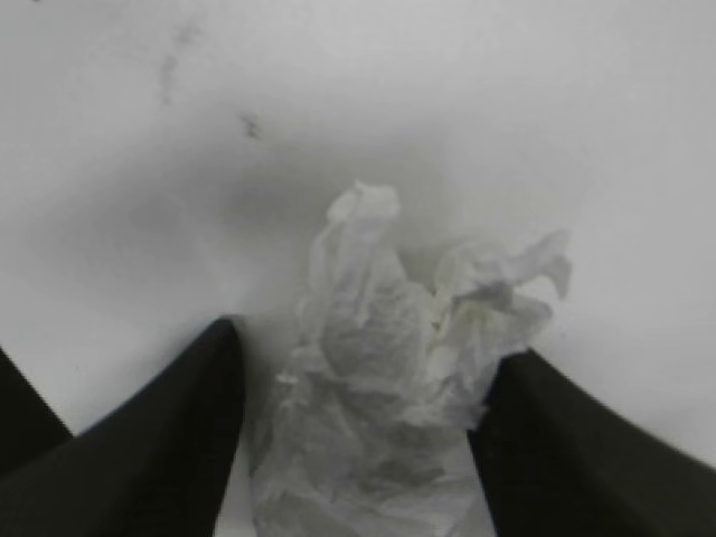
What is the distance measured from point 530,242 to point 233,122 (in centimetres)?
6.5

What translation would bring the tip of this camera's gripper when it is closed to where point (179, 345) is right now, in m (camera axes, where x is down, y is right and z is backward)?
(-0.004, -0.039, -0.002)

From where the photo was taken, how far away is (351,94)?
0.11 metres

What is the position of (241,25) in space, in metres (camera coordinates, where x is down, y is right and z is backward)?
(-0.042, -0.022, -0.103)

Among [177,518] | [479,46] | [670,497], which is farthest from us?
[479,46]

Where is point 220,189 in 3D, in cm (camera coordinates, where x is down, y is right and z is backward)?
(-1.2, -2.8, -11.1)

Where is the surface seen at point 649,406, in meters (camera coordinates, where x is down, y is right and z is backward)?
(0.035, 0.064, -0.124)

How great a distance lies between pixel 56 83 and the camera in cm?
10.5

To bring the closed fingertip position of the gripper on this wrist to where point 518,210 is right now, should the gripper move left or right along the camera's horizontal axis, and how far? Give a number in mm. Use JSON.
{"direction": "right", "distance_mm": 33}

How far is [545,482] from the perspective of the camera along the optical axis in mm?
77

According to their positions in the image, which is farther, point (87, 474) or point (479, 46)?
point (479, 46)

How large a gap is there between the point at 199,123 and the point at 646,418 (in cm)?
11.5

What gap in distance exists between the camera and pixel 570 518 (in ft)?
0.23

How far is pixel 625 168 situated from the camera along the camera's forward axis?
0.11 metres

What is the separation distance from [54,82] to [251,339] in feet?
0.21

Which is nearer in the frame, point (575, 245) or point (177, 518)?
point (177, 518)

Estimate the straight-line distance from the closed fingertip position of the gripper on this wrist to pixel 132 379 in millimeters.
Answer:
50

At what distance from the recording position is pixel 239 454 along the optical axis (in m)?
0.13

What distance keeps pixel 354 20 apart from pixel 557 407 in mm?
76

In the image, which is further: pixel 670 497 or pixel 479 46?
pixel 479 46

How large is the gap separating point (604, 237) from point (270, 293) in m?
0.07

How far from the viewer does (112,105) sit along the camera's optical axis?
0.350ft

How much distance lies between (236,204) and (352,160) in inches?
1.00

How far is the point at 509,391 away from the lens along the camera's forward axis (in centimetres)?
9.2

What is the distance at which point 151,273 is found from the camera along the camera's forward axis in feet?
0.38

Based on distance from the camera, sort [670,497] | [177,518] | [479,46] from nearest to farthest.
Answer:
[670,497] < [177,518] < [479,46]
